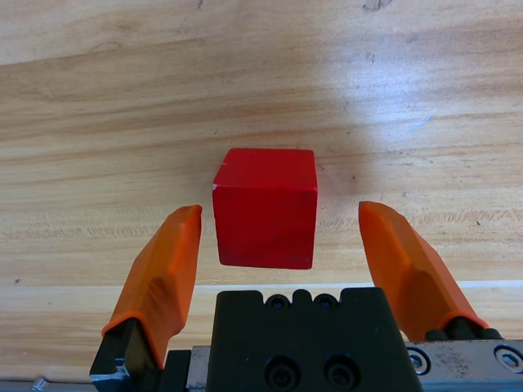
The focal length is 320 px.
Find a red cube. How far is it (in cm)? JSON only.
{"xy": [264, 188], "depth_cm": 11.3}
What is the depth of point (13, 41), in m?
0.141
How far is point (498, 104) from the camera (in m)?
0.134
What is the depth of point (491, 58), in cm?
12.5
